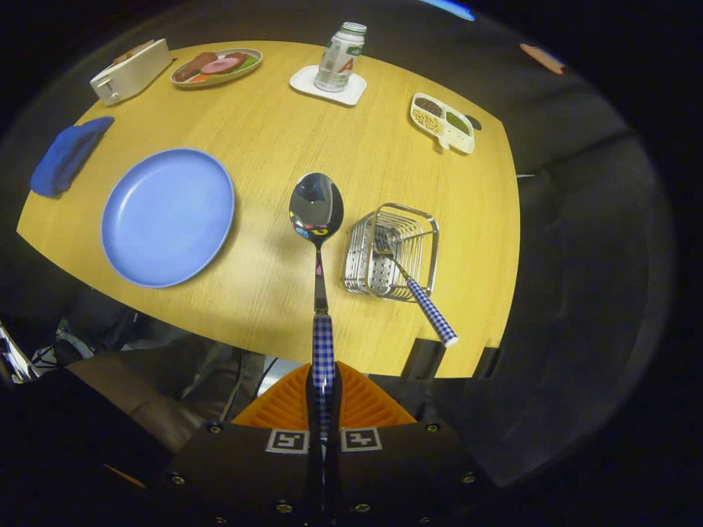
Question: For this image, determine the depth of the holder at (400, 249). In cm, please.
Answer: 32.5 centimetres

Question: does pixel (272, 398) sit closer to the lens than pixel (338, 93) does
Answer: yes

Question: Are the camera and pixel (439, 157) separated by more than 70 centimetres?
Answer: no

Question: Camera distance of pixel (425, 152) in cm?
Answer: 36.4 centimetres

